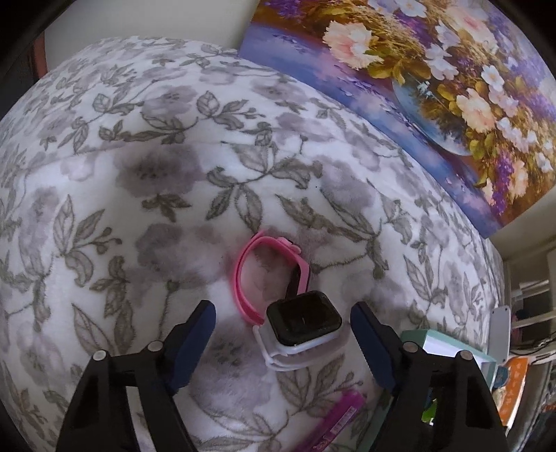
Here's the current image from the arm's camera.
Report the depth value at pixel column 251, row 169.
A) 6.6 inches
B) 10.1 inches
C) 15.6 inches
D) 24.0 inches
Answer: A)
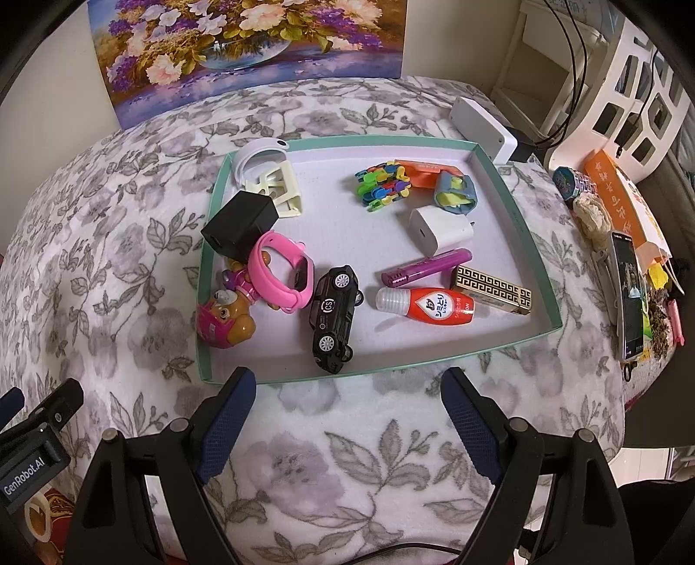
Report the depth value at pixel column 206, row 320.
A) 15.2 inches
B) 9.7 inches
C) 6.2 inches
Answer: C)
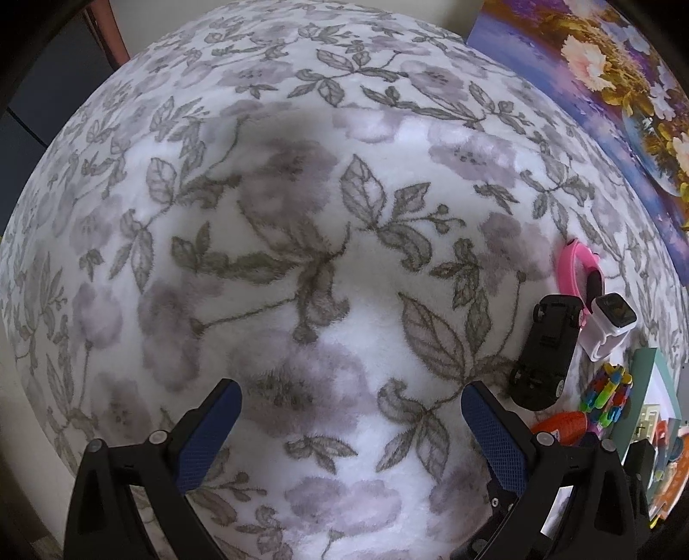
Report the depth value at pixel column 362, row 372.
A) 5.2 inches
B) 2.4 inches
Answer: A)
